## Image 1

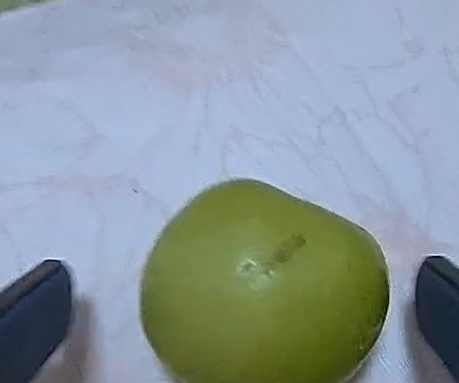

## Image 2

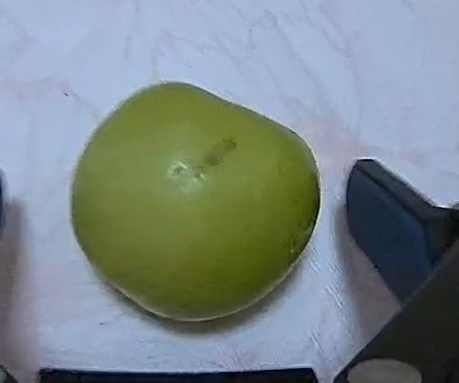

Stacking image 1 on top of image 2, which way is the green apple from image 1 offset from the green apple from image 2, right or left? right
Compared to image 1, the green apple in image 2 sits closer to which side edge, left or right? left
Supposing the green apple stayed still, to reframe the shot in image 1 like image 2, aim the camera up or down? down
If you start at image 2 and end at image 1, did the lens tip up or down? up
